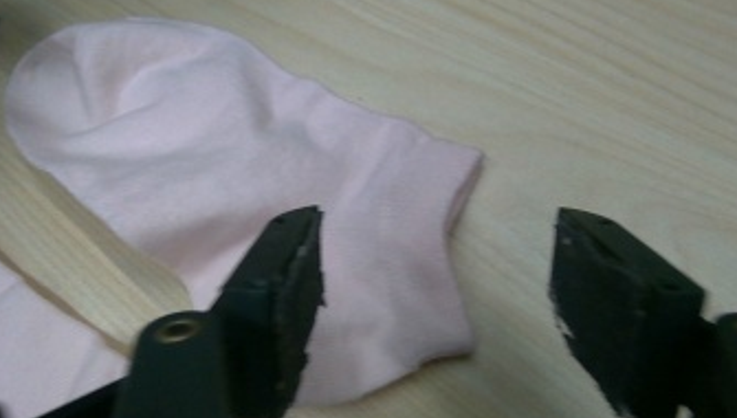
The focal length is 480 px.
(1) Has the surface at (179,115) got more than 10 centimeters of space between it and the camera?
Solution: Yes
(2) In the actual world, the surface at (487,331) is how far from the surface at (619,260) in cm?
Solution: Around 6.0 centimeters
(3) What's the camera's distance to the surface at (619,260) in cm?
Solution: Around 7.4 centimeters
